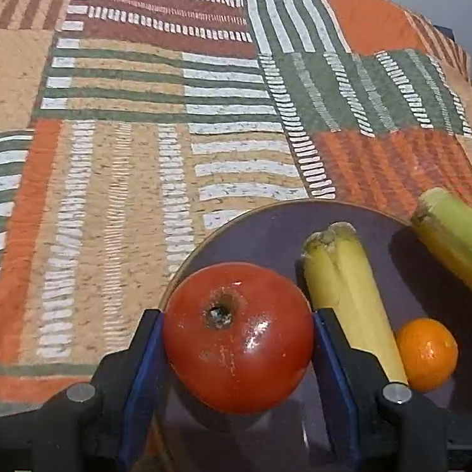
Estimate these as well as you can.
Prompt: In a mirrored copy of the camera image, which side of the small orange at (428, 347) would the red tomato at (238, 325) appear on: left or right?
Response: right

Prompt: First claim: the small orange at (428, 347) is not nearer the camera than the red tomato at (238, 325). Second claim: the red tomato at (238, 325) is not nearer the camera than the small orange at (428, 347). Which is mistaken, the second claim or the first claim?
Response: the second claim

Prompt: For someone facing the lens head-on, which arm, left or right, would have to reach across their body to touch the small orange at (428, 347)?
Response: right

